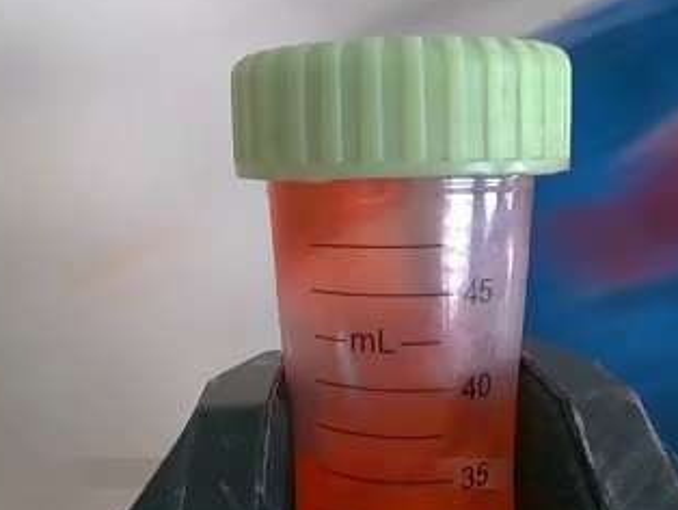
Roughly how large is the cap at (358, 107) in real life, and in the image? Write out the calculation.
Physical size ≈ 3.3 cm
Edge pixels: (234, 110), (569, 103)
Apparent size = sqrt((569 - 234)^2 + (110 - 103)^2) = 335 px
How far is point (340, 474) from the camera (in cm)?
8.6
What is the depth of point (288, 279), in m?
0.09
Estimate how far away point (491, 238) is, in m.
0.08
